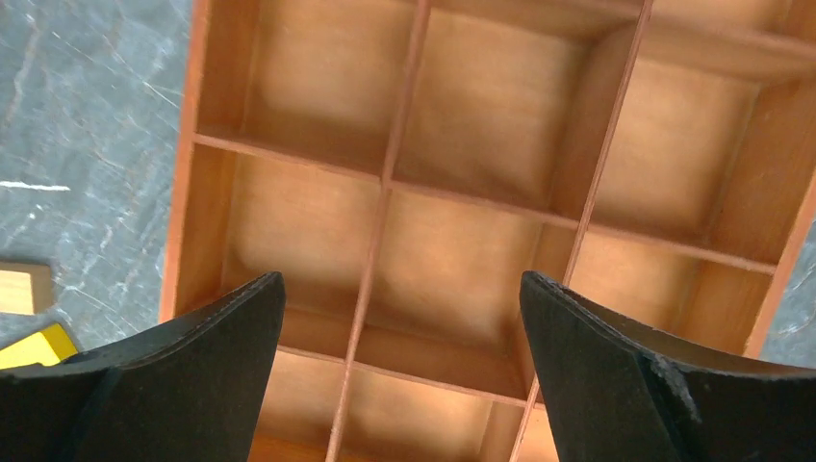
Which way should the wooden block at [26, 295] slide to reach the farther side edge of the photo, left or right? right
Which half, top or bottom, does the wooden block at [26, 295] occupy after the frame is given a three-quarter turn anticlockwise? top
